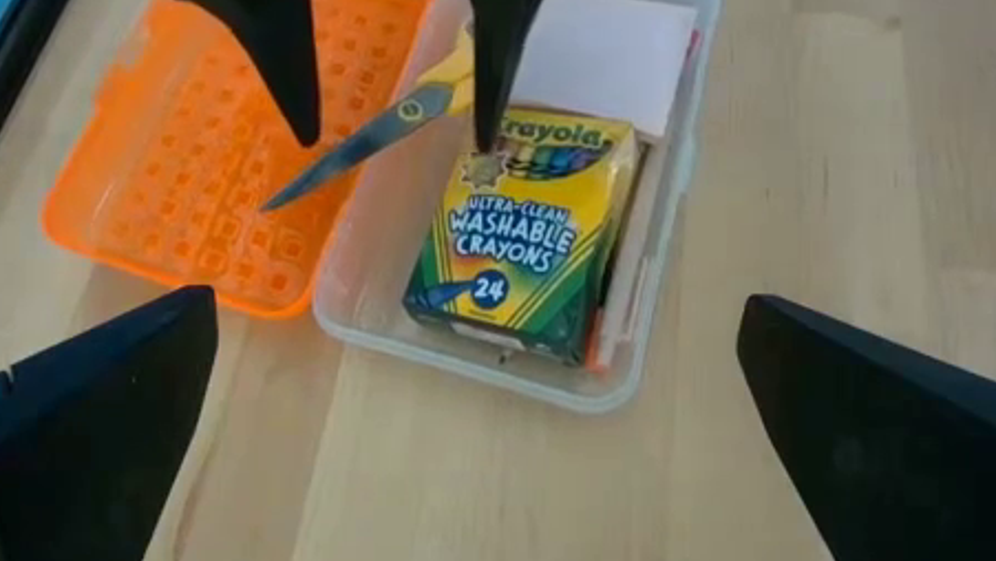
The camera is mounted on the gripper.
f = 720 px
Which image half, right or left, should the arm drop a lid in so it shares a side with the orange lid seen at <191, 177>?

left

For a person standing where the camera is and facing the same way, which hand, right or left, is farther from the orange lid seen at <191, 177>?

right

